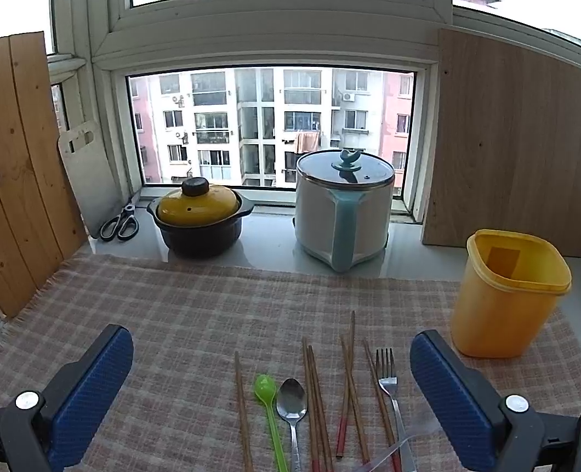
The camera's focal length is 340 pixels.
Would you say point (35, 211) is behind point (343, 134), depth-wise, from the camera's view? No.
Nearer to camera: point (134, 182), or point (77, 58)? Point (77, 58).
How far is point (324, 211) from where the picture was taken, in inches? 20.3 inches.
